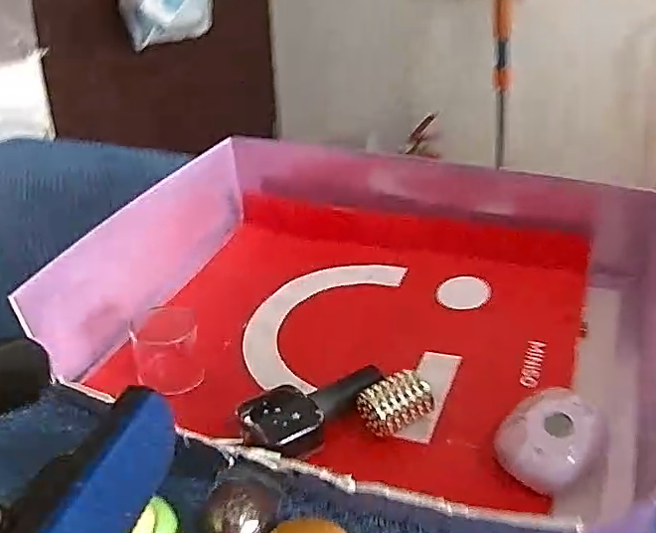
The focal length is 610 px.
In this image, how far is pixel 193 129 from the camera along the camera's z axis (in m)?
1.372

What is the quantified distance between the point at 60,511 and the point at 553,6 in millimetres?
1404

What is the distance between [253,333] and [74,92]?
0.841 meters

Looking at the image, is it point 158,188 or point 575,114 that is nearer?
point 158,188

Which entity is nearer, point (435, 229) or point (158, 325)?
point (158, 325)

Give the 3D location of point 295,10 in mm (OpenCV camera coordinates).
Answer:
(-100, -671, 1516)

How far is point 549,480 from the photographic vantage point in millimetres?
236

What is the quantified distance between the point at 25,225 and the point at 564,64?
120.8cm

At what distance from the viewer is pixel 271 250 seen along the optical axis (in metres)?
0.430

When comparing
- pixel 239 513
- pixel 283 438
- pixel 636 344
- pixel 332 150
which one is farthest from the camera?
pixel 332 150

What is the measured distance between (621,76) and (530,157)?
0.315 meters

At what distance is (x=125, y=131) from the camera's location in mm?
1162

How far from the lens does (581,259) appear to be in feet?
1.182

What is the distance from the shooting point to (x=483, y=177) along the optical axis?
37.3 cm

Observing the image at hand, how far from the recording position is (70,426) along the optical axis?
11.95 inches

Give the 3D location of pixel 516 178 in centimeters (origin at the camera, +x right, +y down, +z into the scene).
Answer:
(11.7, -5.4, 36.4)

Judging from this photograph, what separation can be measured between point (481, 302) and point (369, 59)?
4.151 ft

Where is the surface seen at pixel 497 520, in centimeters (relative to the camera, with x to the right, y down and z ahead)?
(5.9, 9.4, 20.4)

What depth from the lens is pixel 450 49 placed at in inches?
54.61

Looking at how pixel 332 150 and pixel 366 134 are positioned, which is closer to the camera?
pixel 332 150

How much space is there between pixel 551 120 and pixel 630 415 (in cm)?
123.1

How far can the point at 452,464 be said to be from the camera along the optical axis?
0.877 ft

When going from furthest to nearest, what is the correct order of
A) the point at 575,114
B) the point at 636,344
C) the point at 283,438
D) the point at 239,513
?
the point at 575,114
the point at 636,344
the point at 283,438
the point at 239,513
